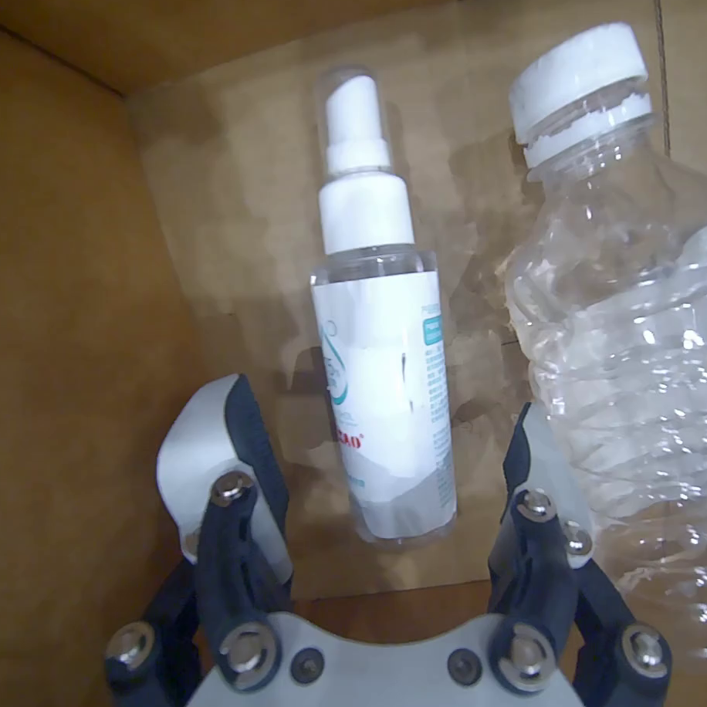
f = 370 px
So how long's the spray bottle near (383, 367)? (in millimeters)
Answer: About 129 millimeters.
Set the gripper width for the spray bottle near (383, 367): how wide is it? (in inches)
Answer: About 1.4 inches.
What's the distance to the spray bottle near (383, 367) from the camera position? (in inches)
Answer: About 4.0 inches.
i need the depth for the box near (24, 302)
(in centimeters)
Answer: About 7.7 centimeters.
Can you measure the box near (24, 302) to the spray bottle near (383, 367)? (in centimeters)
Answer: About 8.4 centimeters.
